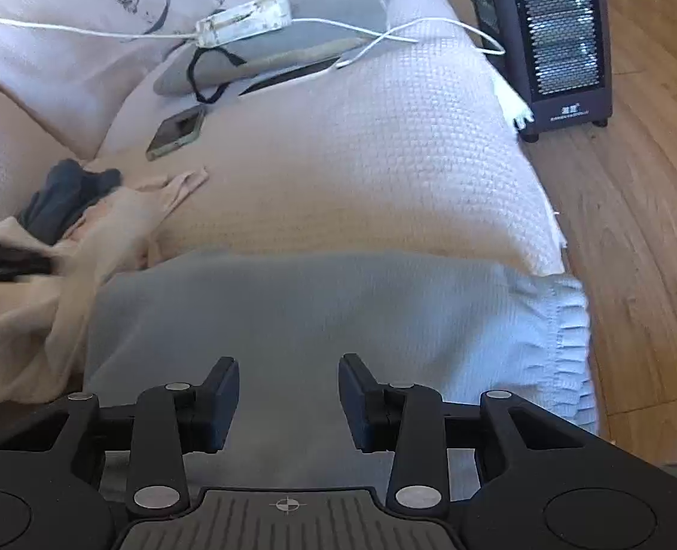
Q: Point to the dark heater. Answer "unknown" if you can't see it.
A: [546, 26]
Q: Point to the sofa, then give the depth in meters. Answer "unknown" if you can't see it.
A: [348, 146], 0.382m
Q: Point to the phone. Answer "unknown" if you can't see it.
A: [176, 134]
